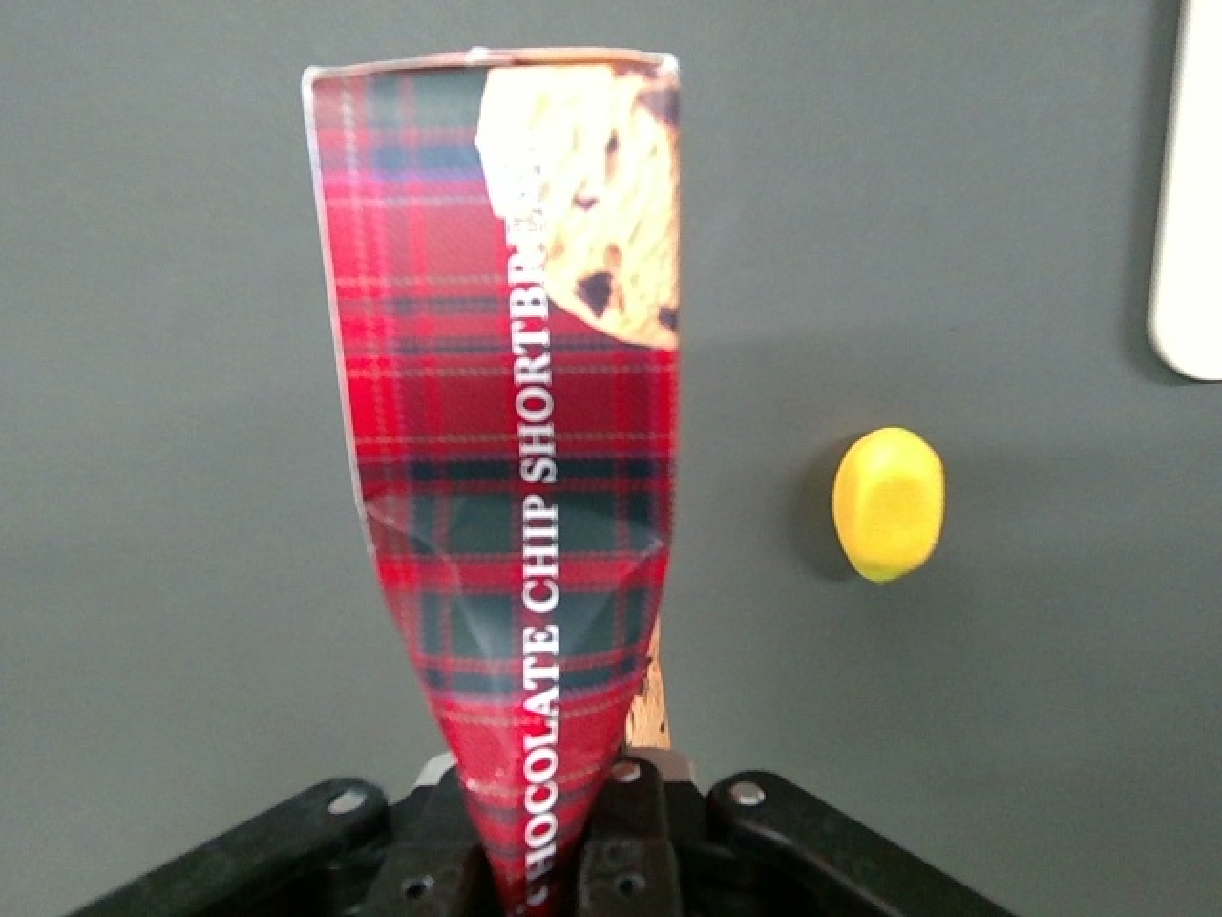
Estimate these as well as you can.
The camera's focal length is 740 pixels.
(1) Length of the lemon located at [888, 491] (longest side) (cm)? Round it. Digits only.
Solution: 8
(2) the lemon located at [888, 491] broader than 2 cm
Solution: Yes.
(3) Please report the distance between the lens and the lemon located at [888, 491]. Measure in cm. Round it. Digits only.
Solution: 36
